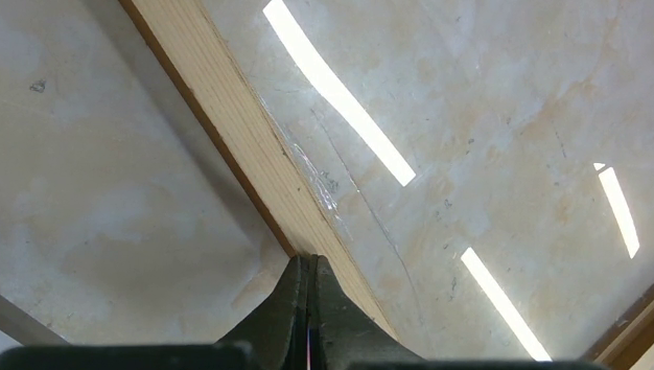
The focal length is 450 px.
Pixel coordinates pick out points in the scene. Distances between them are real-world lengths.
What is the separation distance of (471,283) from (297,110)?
4.62 inches

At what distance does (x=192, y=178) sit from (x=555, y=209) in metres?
0.18

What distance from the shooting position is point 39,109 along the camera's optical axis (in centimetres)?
12.6

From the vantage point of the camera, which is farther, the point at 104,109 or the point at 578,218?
the point at 578,218

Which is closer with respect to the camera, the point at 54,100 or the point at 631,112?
the point at 54,100

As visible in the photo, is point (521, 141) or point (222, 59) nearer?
point (222, 59)

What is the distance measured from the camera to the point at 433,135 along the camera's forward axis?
18.7 cm

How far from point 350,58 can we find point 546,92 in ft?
0.34

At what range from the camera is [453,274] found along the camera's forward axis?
0.20 m

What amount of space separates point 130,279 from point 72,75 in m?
0.07

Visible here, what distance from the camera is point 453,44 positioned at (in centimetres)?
18.5

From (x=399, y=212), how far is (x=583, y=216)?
0.12m

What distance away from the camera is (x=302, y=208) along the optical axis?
14.5 cm

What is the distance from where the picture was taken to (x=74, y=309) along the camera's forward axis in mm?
137

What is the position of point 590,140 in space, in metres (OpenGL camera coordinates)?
(0.131, 0.022, -0.230)

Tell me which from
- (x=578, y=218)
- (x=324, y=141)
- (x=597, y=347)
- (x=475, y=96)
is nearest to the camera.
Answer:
(x=324, y=141)

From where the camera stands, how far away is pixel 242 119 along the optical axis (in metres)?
0.13

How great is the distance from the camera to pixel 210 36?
12.9 cm

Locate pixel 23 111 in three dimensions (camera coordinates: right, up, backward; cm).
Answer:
(-8.6, 2.1, -12.4)

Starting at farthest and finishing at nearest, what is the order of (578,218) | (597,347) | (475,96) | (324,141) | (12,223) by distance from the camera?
(597,347) → (578,218) → (475,96) → (324,141) → (12,223)

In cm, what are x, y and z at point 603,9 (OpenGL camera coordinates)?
(12.9, 8.1, -21.9)

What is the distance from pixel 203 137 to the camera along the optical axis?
0.482 ft

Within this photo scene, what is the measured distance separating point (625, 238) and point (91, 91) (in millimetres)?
274
